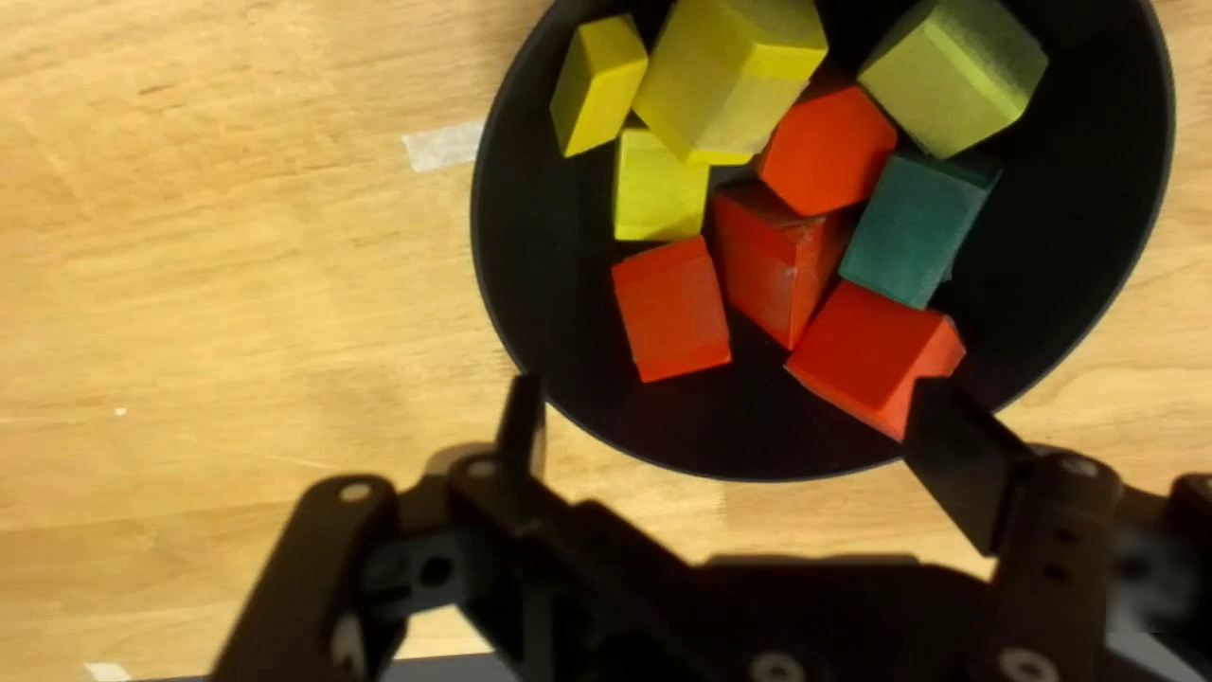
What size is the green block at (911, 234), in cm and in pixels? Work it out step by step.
True size: about 4.2 cm
Opposite edges: (883, 295), (946, 161)
Size in the image = sqrt((946 - 883)^2 + (295 - 161)^2) = 148 px
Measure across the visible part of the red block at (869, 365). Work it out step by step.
True size: about 3.6 cm
Opposite edges: (844, 410), (904, 307)
Size in the image = sqrt((904 - 844)^2 + (410 - 307)^2) = 119 px
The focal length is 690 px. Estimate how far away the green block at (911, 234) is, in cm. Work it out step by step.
Distance from the camera = focal length * true size / size in the image = 690 * 4.2 / 148 = 19.6 cm
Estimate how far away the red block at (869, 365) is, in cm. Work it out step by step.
Distance from the camera = focal length * true size / size in the image = 690 * 3.6 / 119 = 20.9 cm
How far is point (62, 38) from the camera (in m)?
0.215
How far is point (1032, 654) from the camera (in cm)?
7.0
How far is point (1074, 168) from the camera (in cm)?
18.8
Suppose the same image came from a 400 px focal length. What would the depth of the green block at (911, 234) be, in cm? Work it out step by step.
Distance from the camera = focal length * true size / size in the image = 400 * 4.2 / 148 = 11.4 cm
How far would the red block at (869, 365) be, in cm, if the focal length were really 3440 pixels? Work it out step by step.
Distance from the camera = focal length * true size / size in the image = 3440 * 3.6 / 119 = 104.1 cm
